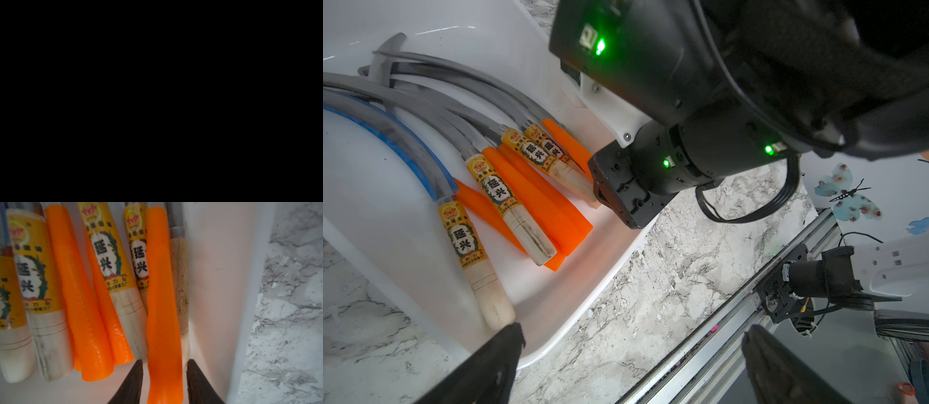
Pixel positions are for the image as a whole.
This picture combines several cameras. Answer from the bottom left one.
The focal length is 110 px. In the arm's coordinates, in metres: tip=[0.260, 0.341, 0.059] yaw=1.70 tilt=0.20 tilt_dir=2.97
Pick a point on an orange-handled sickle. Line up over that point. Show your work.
Orange-handled sickle: at (162, 289)
Spot straight below the gripper: (162, 366)
Error right in the picture ≈ 0.000 m
Error up in the picture ≈ 0.061 m
Picture right, in the arm's axes = (cos(yaw), sin(yaw)) = (cos(1.70), sin(1.70)) = (-0.129, 0.992)
Picture up, in the arm's axes = (-sin(yaw), cos(yaw)) = (-0.992, -0.129)
Move = error right · picture right + error up · picture up = 0.000 · (-0.129, 0.992) + 0.061 · (-0.992, -0.129) = (-0.061, -0.008) m
New position = tip + move = (0.260, 0.341) + (-0.061, -0.008) = (0.199, 0.333) m
Distance to move = √((-0.061)² + (-0.008)²) = 0.062 m
Lined up before the move (within 0.02 m)? 0.062 ≥ 0.02, so no
